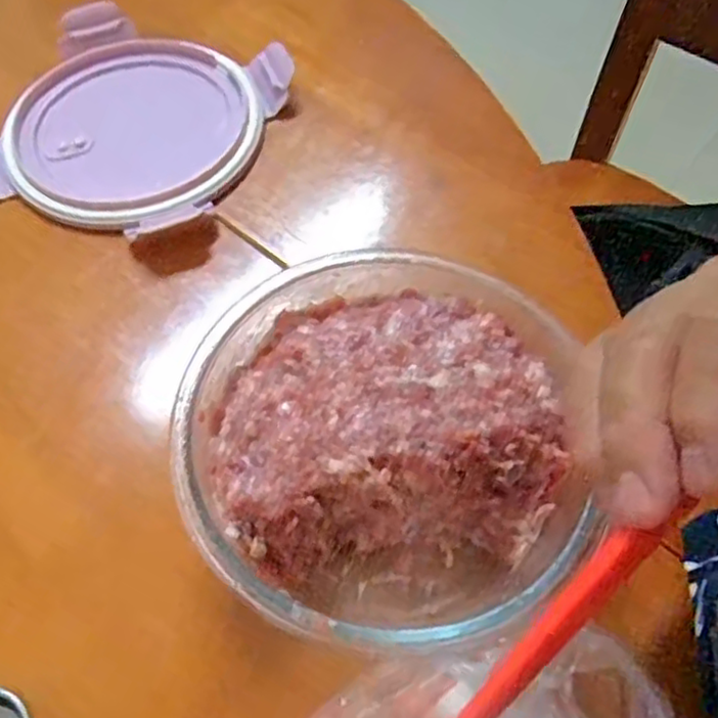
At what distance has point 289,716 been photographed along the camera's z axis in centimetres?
27.4

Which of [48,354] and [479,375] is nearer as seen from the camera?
[479,375]

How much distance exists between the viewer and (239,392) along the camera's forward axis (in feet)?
0.956

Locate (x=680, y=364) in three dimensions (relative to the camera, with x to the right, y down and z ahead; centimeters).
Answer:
(8.4, 0.1, 18.7)

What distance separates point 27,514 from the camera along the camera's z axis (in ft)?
1.007

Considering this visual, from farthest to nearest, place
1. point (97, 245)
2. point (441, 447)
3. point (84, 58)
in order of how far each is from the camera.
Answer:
point (84, 58), point (97, 245), point (441, 447)

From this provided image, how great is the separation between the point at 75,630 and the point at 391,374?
17.3 cm

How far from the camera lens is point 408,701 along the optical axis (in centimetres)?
19.3

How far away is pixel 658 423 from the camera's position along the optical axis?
0.609 feet

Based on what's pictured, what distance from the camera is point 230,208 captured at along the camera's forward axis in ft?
1.344

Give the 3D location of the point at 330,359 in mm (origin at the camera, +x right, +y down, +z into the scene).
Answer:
(-12, 0, 294)

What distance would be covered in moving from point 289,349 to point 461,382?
2.92 inches

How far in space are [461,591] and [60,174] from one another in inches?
13.17

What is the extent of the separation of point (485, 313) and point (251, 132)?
21.6cm

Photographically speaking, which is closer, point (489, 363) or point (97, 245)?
point (489, 363)

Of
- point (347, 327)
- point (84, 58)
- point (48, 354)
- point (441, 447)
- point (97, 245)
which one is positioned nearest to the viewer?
point (441, 447)

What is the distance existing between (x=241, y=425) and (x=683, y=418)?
16.4 cm

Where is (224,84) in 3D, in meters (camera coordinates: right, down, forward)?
(-0.090, -0.184, 0.457)

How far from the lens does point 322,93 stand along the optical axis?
0.453m

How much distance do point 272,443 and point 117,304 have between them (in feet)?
0.449

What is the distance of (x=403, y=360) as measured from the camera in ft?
0.963

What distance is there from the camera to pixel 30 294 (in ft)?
1.185
